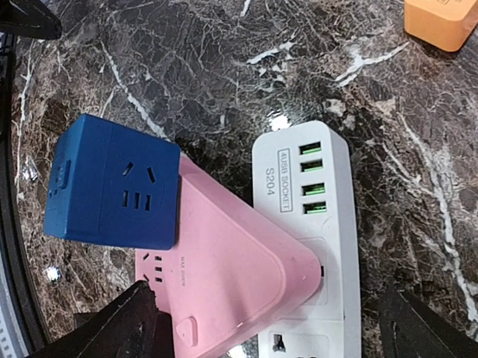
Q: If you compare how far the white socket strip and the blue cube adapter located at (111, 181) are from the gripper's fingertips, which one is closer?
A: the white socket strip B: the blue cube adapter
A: A: the white socket strip
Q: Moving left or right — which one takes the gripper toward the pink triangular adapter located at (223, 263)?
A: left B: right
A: A: left
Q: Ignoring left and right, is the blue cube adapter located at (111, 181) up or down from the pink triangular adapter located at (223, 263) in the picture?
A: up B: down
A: A: up
